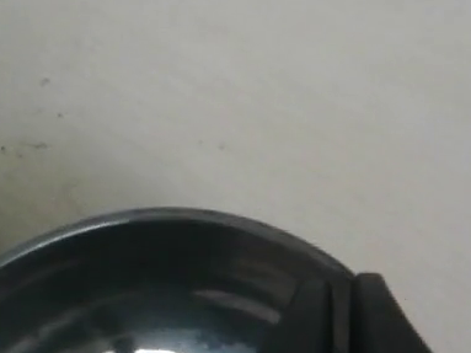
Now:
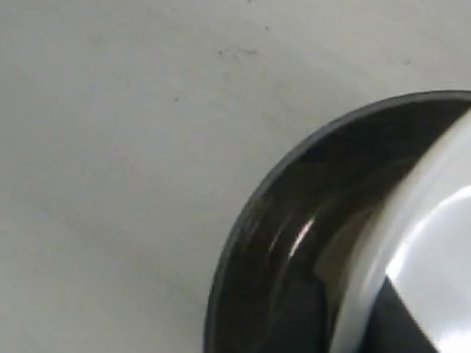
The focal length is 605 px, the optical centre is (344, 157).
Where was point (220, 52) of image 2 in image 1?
[3, 147]
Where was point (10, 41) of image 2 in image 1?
out of view
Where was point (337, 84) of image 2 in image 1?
[138, 177]
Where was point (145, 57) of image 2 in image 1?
out of view
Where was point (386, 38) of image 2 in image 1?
[199, 119]
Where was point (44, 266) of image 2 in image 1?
out of view
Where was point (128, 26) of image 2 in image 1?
out of view
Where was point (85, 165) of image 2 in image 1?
out of view
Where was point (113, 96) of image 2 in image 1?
out of view
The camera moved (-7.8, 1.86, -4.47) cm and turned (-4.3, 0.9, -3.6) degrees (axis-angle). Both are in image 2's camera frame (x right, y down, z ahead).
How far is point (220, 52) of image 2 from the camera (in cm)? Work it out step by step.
Same point in image 1: (3, 147)
Lens distortion: too large to triangulate
Depth ≈ 27.8 cm
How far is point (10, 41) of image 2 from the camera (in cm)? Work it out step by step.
Same point in image 1: out of view, so can't triangulate
Depth ≈ 28.3 cm
